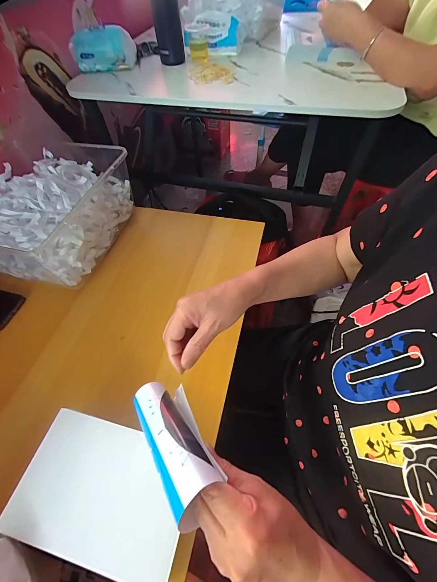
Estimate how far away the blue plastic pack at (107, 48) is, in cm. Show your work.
Opposite edges: (69, 48), (136, 48)
Real size ~ 16.8 cm
Size in pixels = 136 - 69 = 67 px
Focal length ~ 240 px
Distance from the camera = focal length * real size / size in pixels = 240 * 16.8 / 67 = 60.2 cm
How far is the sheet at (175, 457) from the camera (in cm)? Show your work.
Opposite edges: (146, 384), (197, 527)
Real size ~ 14.0 cm
Size in pixels = sqrt((197 - 146)**2 + (527 - 384)**2) = 152 px
Distance from the camera = focal length * real size / size in pixels = 240 * 14.0 / 152 = 22.1 cm
